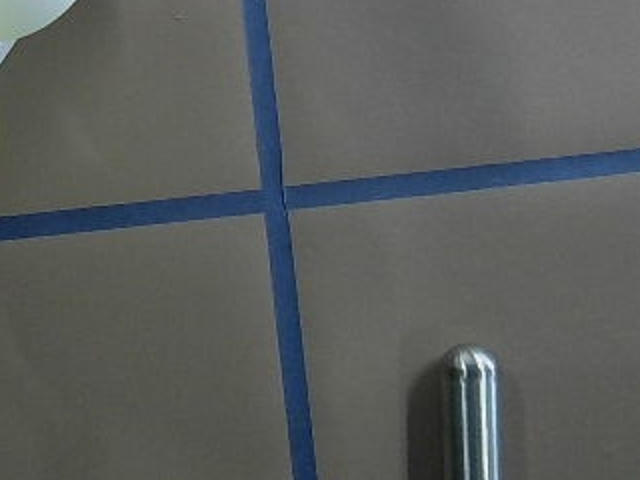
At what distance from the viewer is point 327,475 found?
15.15 inches

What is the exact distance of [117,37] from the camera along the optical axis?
376 millimetres

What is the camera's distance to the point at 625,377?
1.301 feet

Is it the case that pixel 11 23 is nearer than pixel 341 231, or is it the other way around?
pixel 11 23

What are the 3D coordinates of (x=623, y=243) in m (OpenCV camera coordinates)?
(0.125, 0.001, 0.396)

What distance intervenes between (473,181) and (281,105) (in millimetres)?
86

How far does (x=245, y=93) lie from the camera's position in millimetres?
381

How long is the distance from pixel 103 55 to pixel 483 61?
0.157 meters

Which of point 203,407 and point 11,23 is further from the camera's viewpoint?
point 203,407

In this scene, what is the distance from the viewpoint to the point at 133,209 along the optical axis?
1.237ft

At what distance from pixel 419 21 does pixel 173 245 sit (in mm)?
138

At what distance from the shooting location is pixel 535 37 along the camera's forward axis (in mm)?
392

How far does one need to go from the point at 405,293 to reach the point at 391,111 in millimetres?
75

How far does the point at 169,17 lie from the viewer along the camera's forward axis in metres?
0.378

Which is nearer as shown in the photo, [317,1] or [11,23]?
[11,23]

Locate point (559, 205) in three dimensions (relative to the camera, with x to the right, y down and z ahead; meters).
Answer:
(0.099, -0.015, 0.394)

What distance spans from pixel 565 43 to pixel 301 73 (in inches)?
4.36

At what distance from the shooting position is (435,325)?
0.389m

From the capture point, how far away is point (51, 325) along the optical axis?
1.226 ft

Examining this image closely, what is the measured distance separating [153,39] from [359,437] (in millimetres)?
184

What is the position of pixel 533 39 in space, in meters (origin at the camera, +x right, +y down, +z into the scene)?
(0.088, -0.084, 0.392)
